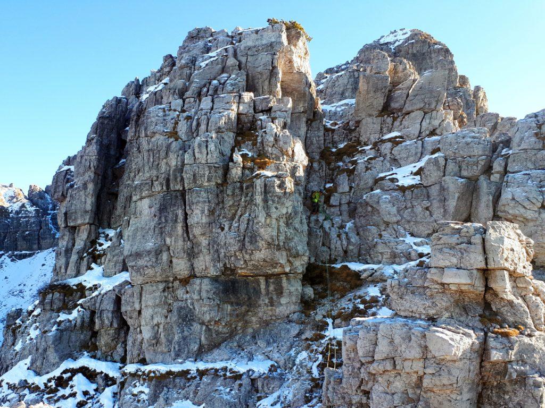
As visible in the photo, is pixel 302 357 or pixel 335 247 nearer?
pixel 302 357

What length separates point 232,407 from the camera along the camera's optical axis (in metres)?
37.5

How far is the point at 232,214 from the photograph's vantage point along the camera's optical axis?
46250 millimetres

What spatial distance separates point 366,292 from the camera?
44.7 m

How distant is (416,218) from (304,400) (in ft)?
80.0

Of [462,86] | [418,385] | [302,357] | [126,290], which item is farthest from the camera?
[462,86]

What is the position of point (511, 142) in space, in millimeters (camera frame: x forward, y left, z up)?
(48344, -26527, 6816)

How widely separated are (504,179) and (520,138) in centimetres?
490

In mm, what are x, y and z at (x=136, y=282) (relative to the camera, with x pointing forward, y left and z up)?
(47719, 14883, -8650)

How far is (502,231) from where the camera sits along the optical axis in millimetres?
29531

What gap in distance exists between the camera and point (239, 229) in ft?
148

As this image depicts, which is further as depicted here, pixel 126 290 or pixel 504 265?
pixel 126 290

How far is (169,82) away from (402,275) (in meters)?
42.8

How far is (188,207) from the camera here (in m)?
47.2

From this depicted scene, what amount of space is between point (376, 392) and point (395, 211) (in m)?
25.8

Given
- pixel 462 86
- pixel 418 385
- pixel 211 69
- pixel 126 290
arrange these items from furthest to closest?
pixel 462 86 > pixel 211 69 > pixel 126 290 > pixel 418 385

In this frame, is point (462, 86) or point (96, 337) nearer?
point (96, 337)

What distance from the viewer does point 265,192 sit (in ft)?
147

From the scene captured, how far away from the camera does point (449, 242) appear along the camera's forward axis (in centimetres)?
3027

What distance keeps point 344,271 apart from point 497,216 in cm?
1720

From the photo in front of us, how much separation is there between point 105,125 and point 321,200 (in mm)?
33728

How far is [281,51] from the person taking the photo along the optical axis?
5762 centimetres

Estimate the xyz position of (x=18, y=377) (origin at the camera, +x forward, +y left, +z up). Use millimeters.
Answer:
(47875, 27906, -19081)
